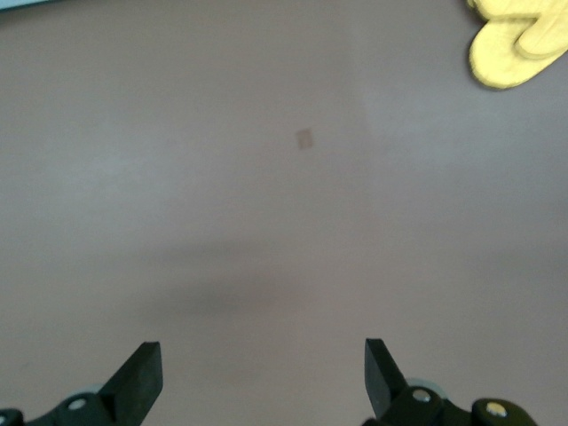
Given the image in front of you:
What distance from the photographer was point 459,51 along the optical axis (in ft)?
1.67

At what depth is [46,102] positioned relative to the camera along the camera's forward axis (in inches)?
23.09

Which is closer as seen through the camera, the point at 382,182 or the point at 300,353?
the point at 382,182

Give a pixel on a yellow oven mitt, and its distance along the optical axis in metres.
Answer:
(515, 45), 0.485 metres

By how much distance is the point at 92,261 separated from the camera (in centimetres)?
60.9

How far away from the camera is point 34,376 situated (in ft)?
2.12

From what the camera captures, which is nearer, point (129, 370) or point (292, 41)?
point (129, 370)

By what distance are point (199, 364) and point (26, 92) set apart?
0.56 m

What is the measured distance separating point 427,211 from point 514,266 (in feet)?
0.53

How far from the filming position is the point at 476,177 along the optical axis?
1.724 ft

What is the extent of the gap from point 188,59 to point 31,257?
1.495 feet

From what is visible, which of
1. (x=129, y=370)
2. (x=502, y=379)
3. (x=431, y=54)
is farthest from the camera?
(x=502, y=379)

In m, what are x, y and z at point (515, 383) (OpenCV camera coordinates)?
(0.369, 0.270, 0.551)

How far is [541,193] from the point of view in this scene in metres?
0.52

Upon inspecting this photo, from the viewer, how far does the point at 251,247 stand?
1.883 ft

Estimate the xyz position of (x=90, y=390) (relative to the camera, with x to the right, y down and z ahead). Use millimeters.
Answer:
(-365, 324, 635)

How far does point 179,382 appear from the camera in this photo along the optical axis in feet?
2.02

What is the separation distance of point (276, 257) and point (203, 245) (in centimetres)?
12.6
